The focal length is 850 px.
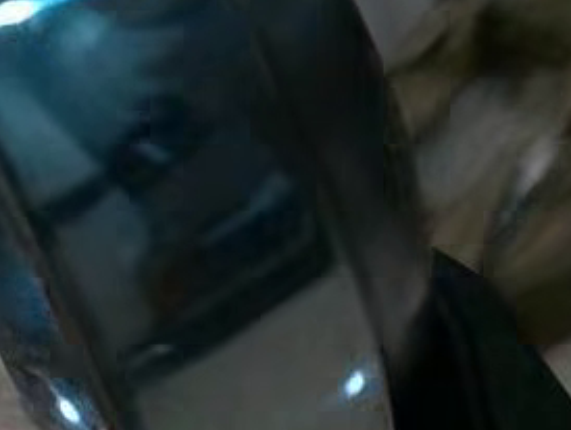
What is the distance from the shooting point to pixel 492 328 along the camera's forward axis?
7.5 centimetres

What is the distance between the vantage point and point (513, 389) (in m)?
0.071

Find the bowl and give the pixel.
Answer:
(42,201)

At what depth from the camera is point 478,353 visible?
0.072 m

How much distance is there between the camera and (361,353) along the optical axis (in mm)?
68
